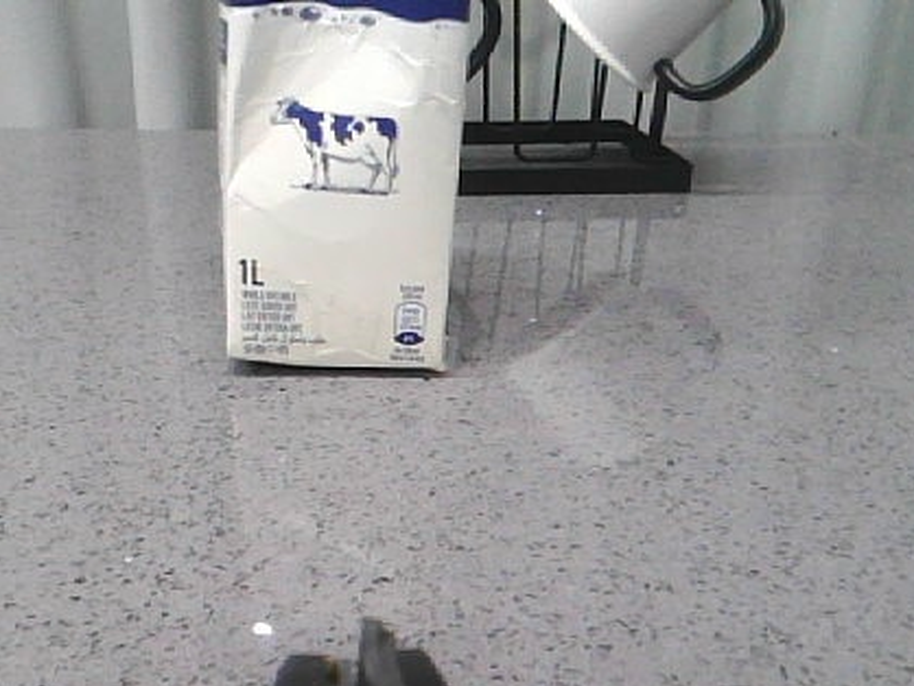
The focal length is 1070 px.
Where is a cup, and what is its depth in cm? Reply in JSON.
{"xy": [637, 38], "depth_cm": 52.5}
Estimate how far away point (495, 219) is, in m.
0.541
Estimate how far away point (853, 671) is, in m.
0.226
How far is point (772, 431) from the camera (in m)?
0.326
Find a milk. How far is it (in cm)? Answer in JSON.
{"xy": [340, 92], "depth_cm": 31.8}
